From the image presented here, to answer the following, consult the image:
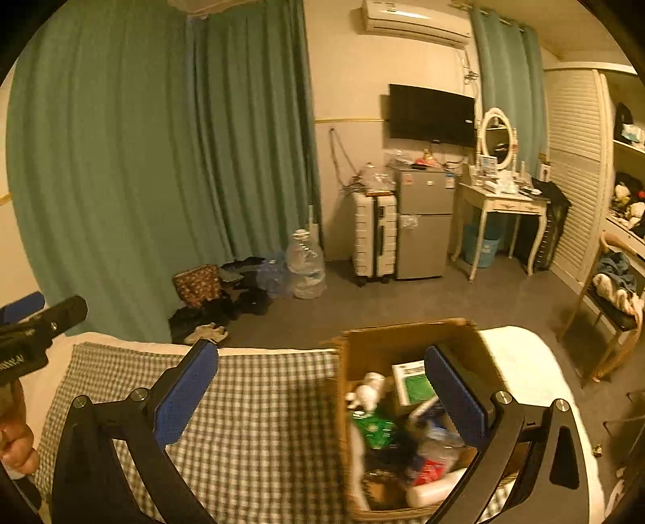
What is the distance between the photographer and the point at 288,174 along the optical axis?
6.029 ft

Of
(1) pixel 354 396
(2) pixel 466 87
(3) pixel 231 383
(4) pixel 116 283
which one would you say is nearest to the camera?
(1) pixel 354 396

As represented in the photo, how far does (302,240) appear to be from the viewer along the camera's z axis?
1.537 m

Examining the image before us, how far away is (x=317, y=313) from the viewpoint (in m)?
1.545

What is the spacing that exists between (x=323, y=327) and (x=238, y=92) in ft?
6.038

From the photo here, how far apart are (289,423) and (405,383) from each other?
0.701 feet

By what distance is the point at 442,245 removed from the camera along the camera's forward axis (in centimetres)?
162.0

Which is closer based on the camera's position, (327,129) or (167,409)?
(167,409)

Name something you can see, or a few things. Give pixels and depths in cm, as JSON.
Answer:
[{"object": "box", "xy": [403, 347], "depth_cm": 37.9}]

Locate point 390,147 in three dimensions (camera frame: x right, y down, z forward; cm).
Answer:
(51.7, -92.5, 165.3)

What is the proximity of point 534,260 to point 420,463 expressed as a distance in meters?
2.268

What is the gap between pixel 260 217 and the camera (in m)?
2.004

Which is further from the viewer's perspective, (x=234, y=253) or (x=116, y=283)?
(x=234, y=253)

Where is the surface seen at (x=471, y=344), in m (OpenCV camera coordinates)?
(0.242, 0.119, 0.339)

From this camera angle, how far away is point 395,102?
55.88 inches

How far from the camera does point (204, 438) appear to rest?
34.6cm

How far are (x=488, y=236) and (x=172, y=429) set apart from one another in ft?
7.115

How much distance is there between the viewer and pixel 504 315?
4.305 ft
